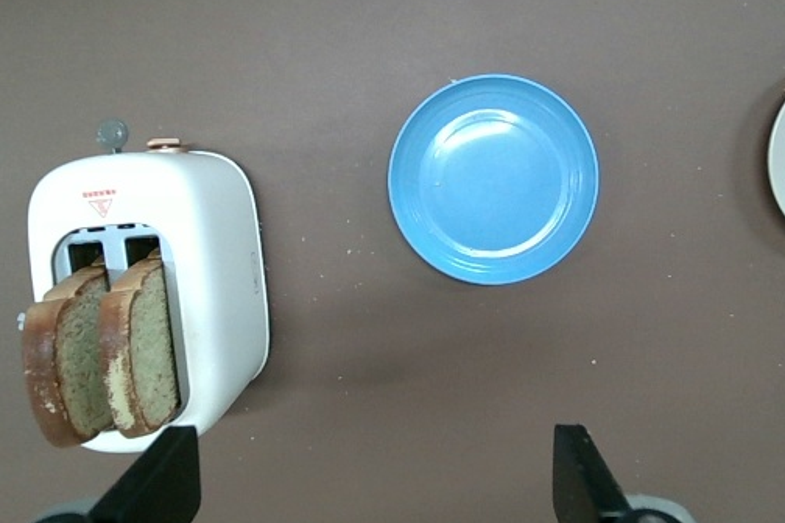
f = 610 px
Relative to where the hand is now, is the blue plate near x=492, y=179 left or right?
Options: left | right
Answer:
right
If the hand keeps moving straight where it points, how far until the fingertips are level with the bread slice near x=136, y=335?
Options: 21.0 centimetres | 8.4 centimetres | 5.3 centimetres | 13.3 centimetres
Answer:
21.0 centimetres
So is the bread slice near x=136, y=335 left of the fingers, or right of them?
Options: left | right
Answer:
left
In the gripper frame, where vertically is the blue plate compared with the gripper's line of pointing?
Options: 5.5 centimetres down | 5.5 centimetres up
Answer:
5.5 centimetres up
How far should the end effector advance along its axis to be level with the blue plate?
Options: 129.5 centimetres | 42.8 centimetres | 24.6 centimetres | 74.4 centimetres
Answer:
42.8 centimetres
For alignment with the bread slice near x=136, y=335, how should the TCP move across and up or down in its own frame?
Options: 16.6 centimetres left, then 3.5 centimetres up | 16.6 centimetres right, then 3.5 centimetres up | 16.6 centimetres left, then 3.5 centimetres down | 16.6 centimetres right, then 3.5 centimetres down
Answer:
16.6 centimetres left, then 3.5 centimetres down
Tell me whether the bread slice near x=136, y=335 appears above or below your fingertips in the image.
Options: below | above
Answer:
above
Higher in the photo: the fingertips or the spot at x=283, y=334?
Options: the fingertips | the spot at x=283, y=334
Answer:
the spot at x=283, y=334
